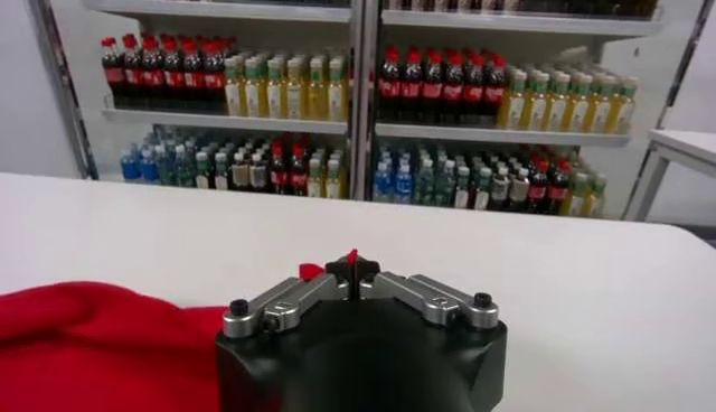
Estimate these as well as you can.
Question: Need to know if pixel (328, 136) is further from the camera than pixel (162, 90).
Answer: Yep

Question: What is the Euclidean distance between pixel (275, 249) and pixel (122, 73)? Give it in feet. Round it.
Answer: 4

Question: Camera-to-pixel (594, 189) range? Give it in feet. Round it.
Answer: 4

Question: Guess how far pixel (694, 81) is from the lens. Give it in feet. Round it.
Answer: 6

Question: From pixel (269, 146), how far is pixel (594, 189)? Give it in feet. Round it.
Answer: 4

Question: Determine whether pixel (275, 249) or pixel (269, 146) is closer to the camera.
Answer: pixel (275, 249)

Question: Is pixel (122, 73) out past 2 ft from the camera?
Answer: Yep

Question: What's the straight distance from pixel (694, 81) over to pixel (162, 90)? Give it in feet. Round it.
Answer: 7

